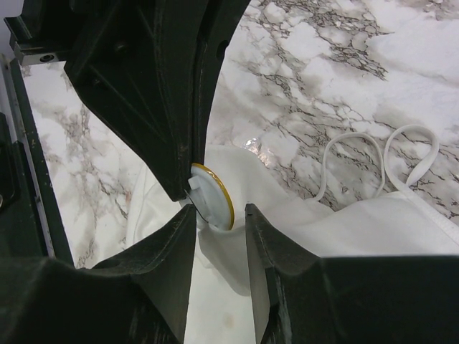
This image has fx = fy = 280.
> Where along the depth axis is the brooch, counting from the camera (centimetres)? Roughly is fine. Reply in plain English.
Depth: 14 cm.
